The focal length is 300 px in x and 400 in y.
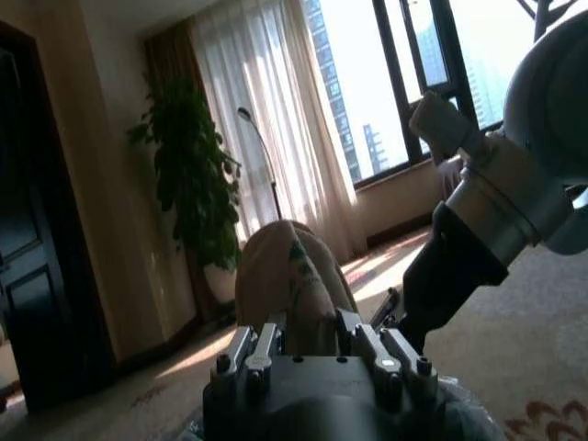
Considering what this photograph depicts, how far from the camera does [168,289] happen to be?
8.164 feet

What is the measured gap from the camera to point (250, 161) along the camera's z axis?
316.4 centimetres

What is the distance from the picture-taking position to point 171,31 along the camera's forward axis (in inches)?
123.75

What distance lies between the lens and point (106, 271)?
90.53 inches

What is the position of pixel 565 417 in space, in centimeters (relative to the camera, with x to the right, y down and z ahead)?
(56.4, 31.0, 62.6)

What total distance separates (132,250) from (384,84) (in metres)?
2.727

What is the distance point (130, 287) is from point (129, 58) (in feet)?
5.414

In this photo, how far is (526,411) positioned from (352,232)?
2.350 m

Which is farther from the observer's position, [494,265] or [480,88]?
[480,88]

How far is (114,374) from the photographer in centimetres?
222.2

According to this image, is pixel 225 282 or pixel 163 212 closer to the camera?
pixel 225 282

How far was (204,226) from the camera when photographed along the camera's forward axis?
7.840 ft

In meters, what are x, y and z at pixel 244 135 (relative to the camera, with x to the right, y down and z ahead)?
(-0.564, -0.689, 3.171)

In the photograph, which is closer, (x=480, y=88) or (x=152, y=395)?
(x=152, y=395)

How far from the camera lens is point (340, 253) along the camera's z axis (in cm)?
296.0

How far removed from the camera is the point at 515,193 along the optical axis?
25.0 cm

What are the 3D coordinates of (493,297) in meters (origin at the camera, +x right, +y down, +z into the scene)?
(0.788, 0.228, 1.191)

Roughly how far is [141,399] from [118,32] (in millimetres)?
2435

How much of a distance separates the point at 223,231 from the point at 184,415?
4.295ft

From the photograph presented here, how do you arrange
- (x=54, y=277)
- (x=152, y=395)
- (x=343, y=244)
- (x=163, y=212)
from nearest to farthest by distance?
(x=152, y=395), (x=54, y=277), (x=163, y=212), (x=343, y=244)

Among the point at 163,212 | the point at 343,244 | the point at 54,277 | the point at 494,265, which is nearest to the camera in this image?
the point at 494,265

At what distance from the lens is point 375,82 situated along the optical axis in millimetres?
3230

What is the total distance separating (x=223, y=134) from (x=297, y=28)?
1127 mm
